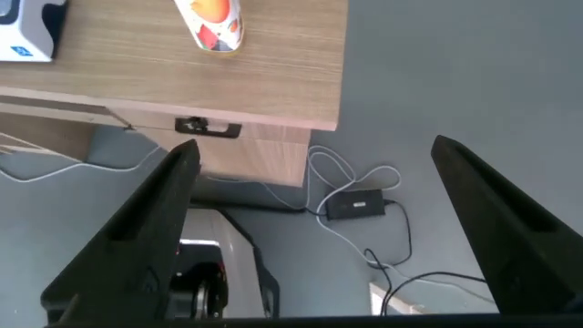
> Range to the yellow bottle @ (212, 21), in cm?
31.9 cm
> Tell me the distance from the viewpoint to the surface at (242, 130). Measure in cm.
47.0 cm
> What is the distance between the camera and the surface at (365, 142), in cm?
109.8 cm
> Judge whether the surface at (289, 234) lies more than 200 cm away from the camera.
no
